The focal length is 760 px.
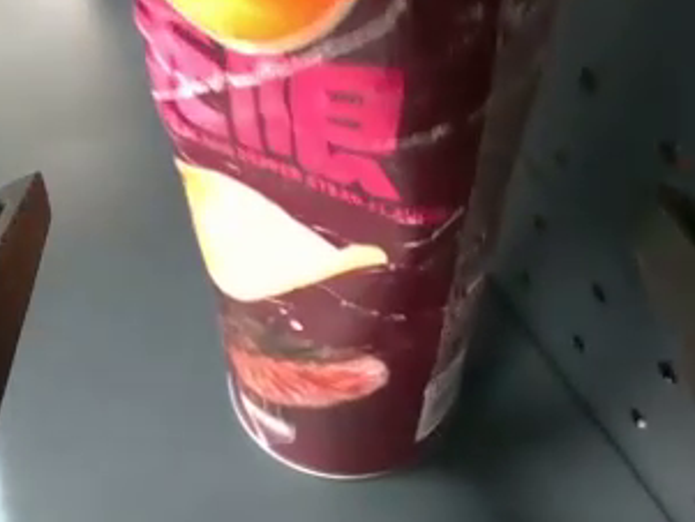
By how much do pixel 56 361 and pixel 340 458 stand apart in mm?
99

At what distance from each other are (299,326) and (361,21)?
2.85 inches

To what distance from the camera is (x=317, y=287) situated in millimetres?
138

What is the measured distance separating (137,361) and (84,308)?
0.028 metres

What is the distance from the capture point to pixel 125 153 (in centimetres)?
28.2

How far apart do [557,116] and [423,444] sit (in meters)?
0.092

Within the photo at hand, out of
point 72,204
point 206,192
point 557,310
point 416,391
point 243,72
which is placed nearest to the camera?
point 243,72

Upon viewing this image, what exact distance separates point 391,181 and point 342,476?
0.116 metres

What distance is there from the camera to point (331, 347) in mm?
154

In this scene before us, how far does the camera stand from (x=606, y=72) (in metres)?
0.157

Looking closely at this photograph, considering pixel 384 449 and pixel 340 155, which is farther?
pixel 384 449

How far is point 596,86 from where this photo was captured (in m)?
0.162

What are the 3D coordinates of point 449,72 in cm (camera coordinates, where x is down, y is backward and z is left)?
(-2.5, -10.2, -1.3)

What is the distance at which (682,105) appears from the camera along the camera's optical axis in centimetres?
14.2

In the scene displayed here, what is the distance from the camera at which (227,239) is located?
138mm

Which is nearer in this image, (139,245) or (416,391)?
(416,391)

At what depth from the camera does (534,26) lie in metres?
0.107

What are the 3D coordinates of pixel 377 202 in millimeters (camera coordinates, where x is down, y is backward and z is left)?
(-9, -119, -4)

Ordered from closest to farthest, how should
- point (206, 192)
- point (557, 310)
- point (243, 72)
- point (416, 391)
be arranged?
point (243, 72) → point (206, 192) → point (416, 391) → point (557, 310)

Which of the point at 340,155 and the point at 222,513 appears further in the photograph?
the point at 222,513

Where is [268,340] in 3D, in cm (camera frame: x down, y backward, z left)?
(1.7, -15.8, 1.7)

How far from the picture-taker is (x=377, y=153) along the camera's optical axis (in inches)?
4.37

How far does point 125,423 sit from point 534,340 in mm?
126
